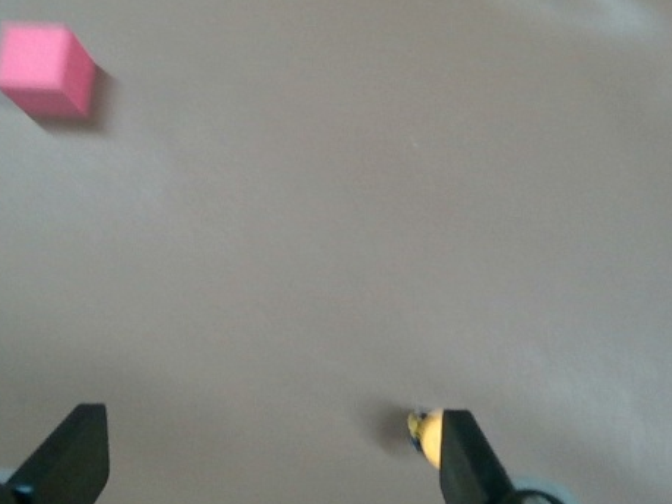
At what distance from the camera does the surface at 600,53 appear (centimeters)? About 55.4 centimeters.
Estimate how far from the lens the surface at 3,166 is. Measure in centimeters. About 51.6 centimeters.
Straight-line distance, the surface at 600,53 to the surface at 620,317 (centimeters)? About 25.5 centimeters.
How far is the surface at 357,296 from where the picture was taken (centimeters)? About 50.6 centimeters.
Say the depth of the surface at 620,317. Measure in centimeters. About 51.0 centimeters.
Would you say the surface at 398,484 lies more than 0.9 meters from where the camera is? No.
